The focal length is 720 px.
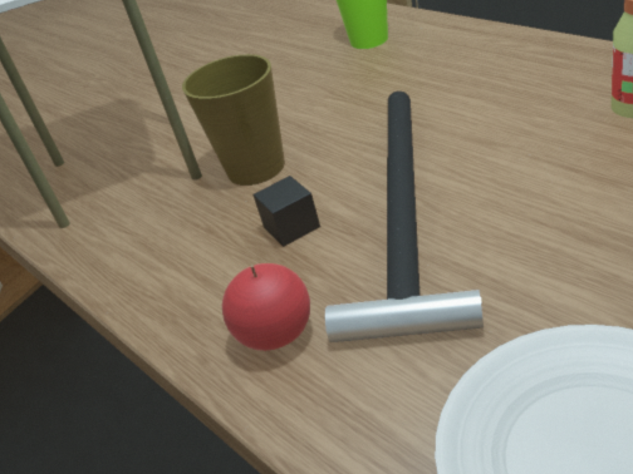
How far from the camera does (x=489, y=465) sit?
0.419 metres

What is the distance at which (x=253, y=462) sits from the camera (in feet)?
1.609

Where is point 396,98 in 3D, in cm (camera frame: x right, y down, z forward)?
(8.3, -14.4, 74.6)

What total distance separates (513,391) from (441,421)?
52mm

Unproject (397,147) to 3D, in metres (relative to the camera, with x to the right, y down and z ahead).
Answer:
(0.076, -0.084, 0.673)

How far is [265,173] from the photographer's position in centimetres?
71.7

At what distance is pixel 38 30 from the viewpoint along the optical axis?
4.111ft

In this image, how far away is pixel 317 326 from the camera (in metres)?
0.550

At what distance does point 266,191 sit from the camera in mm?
638

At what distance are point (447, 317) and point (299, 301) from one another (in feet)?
0.342

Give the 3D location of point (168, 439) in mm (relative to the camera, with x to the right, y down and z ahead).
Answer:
(-332, 457, 1652)

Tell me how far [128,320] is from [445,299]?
0.869 ft

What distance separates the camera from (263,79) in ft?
2.167

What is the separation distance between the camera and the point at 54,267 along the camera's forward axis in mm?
686

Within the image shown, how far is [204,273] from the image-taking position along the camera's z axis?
2.066ft
